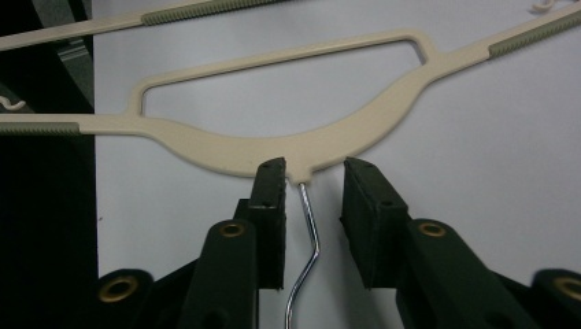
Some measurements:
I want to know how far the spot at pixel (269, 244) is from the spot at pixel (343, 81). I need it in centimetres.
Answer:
9.1 centimetres
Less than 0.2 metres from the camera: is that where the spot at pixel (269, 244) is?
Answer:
yes
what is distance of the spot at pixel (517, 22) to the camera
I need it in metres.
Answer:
0.152 metres
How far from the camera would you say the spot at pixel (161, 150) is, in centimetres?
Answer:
12.4 centimetres
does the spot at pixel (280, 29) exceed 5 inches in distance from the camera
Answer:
yes
